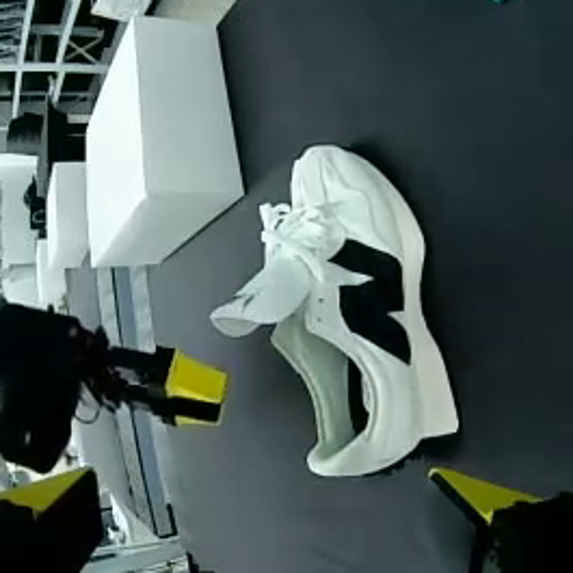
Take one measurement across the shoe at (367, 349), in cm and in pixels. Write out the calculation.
Real size: about 23.9 cm
Endpoints: (271, 205), (426, 437)
Apparent size = sqrt((426 - 271)^2 + (437 - 205)^2) = 279 px
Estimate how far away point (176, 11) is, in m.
2.689
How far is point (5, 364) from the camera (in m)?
0.286
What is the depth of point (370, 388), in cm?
32.9
